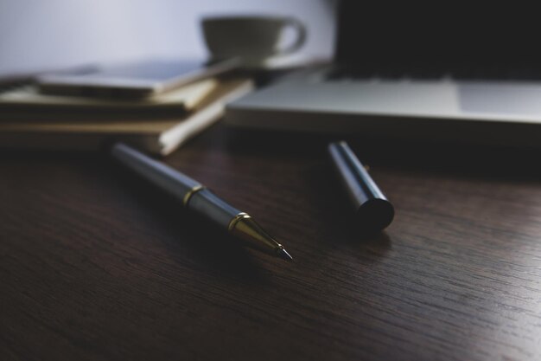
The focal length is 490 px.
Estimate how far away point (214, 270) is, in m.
0.209
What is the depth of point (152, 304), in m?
0.197
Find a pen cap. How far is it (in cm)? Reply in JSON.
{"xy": [360, 190], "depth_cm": 22.9}
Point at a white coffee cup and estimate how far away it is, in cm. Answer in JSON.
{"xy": [251, 36], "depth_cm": 45.0}
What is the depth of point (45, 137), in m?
0.293
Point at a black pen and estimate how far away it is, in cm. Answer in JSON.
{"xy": [200, 200], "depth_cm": 22.6}
